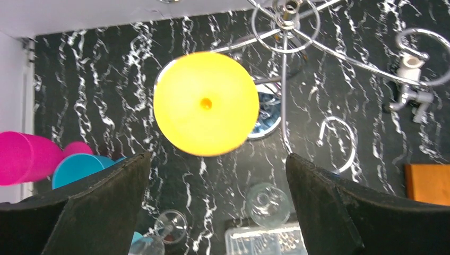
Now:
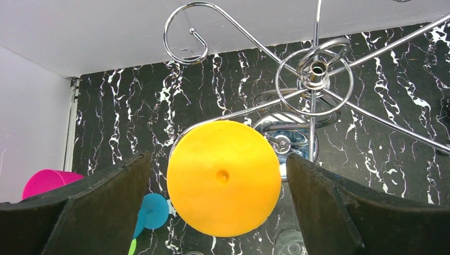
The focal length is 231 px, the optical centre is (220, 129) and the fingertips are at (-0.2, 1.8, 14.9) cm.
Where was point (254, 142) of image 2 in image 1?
[235, 72]
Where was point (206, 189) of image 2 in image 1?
[192, 115]
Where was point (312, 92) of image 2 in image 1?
[284, 33]
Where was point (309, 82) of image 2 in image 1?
[282, 21]
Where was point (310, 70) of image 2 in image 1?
[283, 7]
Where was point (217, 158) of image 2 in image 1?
[201, 87]
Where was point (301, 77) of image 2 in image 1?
[274, 18]
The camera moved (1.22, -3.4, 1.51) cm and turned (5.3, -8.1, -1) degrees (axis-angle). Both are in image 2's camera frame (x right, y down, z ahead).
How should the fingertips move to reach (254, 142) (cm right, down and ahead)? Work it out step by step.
Same point in image 1: (235, 72)
Lens distortion: small
With the camera's turn undone = (235, 72) rotated by (-5.3, 8.1, 1) degrees = (269, 94)
Parallax in y = 94 - 142 = -48 px
Pixels from centre = 94 - 129 = -35 px
Depth = (focal length * move down - pixels from centre * move ahead) / parallax = (231 * (-3.4) - (-35) * 1.51) / (-48) = (-785.4 - (-52.85)) / (-48) = -732.55 / (-48) = 15.3 cm
Right of the camera = (x - centre x) * depth / focal length = (254 - 220) * 15.3 / 231 = 2.3 cm
Down from the camera = (y - centre y) * depth / focal length = (142 - 129) * 15.3 / 231 = 0.9 cm
From the fingertips = (right, down, depth) - fingertips = (2.3, 0.9, 15.3) - (-0.2, 1.8, 14.9) = (2.5, -0.9, 0.4) cm
Between the fingers? maybe
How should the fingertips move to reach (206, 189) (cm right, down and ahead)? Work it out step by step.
Same point in image 1: (192, 115)
Lens distortion: small
With the camera's turn undone = (192, 115) rotated by (-5.3, 8.1, 1) degrees = (225, 136)
Parallax in y = 136 - 189 = -53 px
Pixels from centre = 136 - 129 = 7 px
Depth = (focal length * move down - pixels from centre * move ahead) / parallax = (231 * (-3.4) - 7 * 1.51) / (-53) = (-785.4 - 10.57) / (-53) = -795.97 / (-53) = 15.0 cm
Right of the camera = (x - centre x) * depth / focal length = (206 - 220) * 15.0 / 231 = -0.9 cm
Down from the camera = (y - centre y) * depth / focal length = (189 - 129) * 15.0 / 231 = 3.9 cm
From the fingertips = (right, down, depth) - fingertips = (-0.9, 3.9, 15.0) - (-0.2, 1.8, 14.9) = (-0.7, 2.1, 0.1) cm
Between the fingers? maybe
